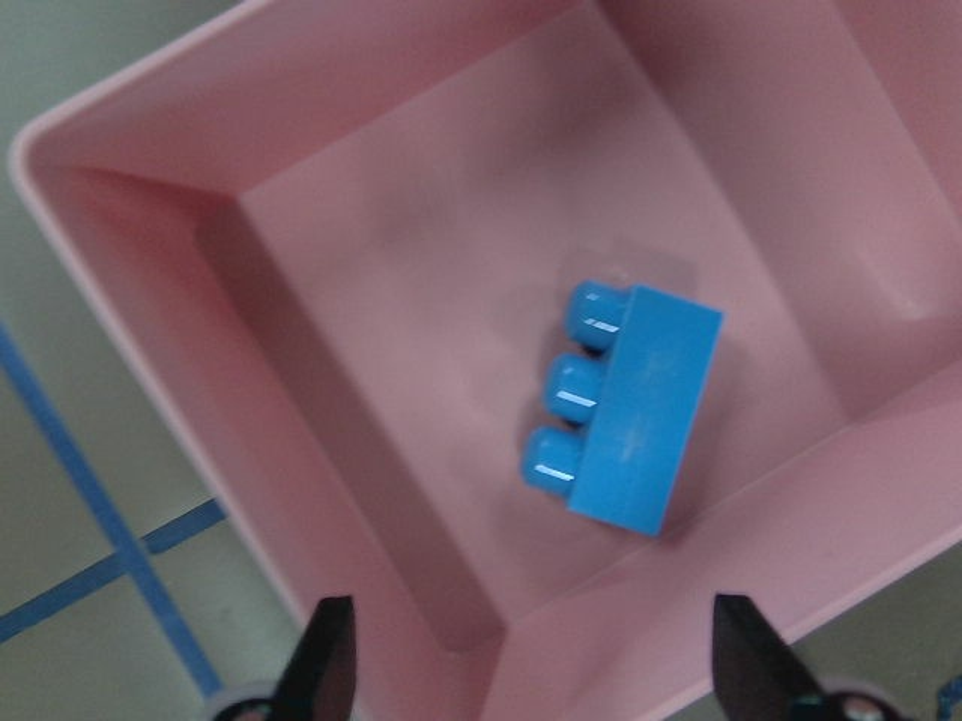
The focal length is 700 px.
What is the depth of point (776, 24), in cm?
30.9
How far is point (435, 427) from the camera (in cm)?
30.4
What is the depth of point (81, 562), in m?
0.30
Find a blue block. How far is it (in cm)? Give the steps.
Pixel: (629, 398)
Edges: (585, 514), (653, 290)
Span in pixels = sqrt((653 - 585)**2 + (514 - 290)**2) = 234 px
Physical span ~ 9.2 cm
Distance = focal length * physical span / span in pixels = 700 * 9.2 / 234 = 27.5 cm
